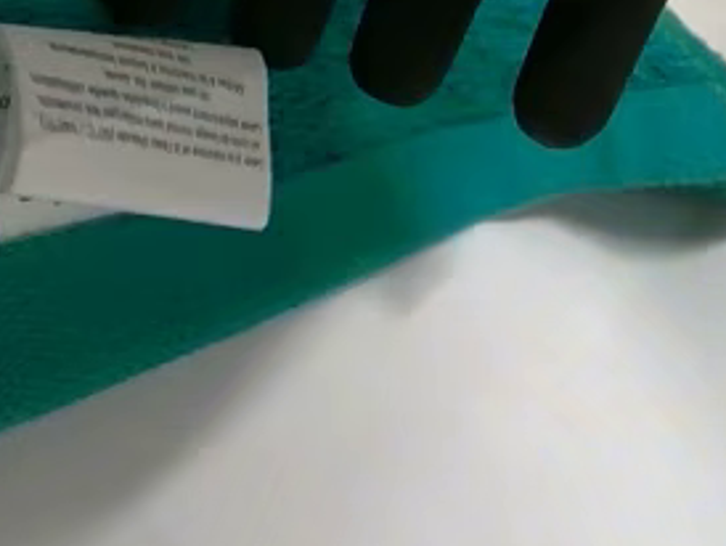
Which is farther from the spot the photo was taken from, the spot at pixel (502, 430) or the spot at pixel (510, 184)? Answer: The spot at pixel (510, 184)
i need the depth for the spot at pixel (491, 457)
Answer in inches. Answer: 6.9 inches
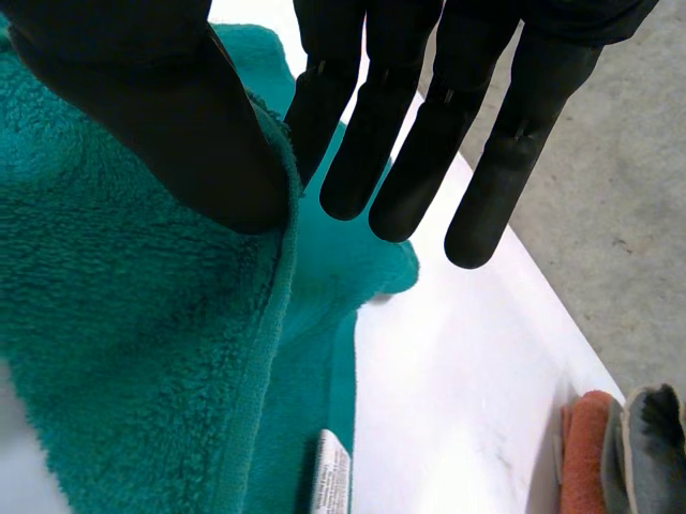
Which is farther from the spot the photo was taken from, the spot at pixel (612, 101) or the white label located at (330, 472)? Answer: The spot at pixel (612, 101)
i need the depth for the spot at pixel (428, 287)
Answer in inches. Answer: 13.3 inches
